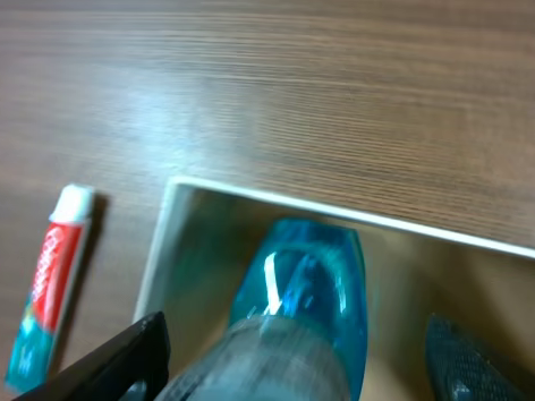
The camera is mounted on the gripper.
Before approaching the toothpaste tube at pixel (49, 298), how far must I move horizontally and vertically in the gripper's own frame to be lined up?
It's 6.5in left and 3.4in down.
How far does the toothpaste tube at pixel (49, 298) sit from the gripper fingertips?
Something like 8.6in.
